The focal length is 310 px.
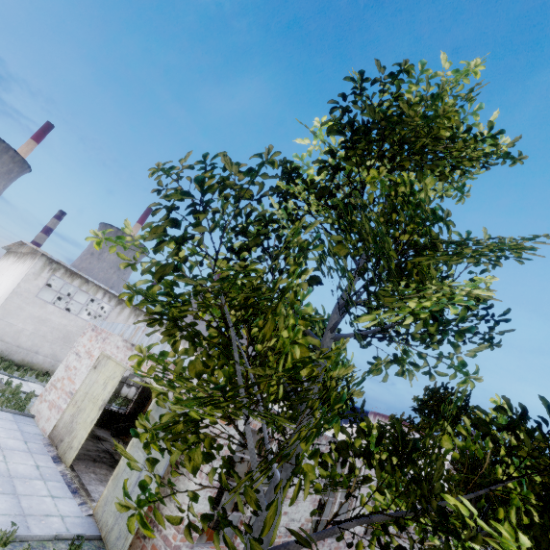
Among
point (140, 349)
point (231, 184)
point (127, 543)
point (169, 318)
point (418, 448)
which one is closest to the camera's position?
point (231, 184)

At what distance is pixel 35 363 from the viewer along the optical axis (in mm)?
23220

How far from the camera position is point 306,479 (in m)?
2.44

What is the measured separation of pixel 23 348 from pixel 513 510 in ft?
94.9

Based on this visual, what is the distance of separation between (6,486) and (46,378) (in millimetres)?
15480

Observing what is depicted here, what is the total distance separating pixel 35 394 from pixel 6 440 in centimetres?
700

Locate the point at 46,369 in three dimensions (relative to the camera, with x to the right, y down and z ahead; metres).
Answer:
(-17.99, 7.44, 23.81)

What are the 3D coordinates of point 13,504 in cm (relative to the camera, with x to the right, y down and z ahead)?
(-712, 625, 824)

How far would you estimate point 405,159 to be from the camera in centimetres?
470

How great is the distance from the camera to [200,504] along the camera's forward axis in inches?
317

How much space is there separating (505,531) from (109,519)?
33.5 feet

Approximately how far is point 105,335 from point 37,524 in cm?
845

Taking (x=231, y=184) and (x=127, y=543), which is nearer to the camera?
(x=231, y=184)

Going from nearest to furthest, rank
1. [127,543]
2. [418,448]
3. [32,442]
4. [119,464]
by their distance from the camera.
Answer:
[418,448] → [127,543] → [119,464] → [32,442]

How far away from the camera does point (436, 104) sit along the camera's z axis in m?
4.49

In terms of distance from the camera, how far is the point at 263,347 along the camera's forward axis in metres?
3.53

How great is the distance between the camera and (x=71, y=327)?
24.9 m

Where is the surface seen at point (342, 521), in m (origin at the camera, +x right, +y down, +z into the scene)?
(0.76, 2.77, 3.50)

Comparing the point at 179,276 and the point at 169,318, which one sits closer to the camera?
the point at 169,318

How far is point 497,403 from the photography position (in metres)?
3.97

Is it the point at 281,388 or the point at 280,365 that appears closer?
the point at 281,388

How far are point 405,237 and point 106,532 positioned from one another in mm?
10799

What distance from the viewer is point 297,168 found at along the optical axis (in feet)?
18.3
